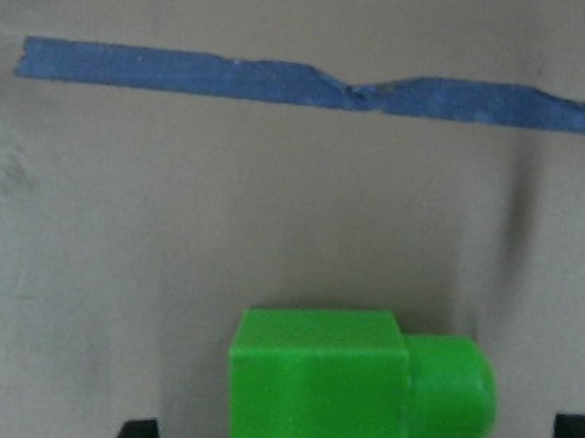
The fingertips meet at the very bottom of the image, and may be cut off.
Input: Move the jaws to point at the green block: how far each way? Tell me briefly.
Output: Shift 0.004 m left and 0.020 m up.
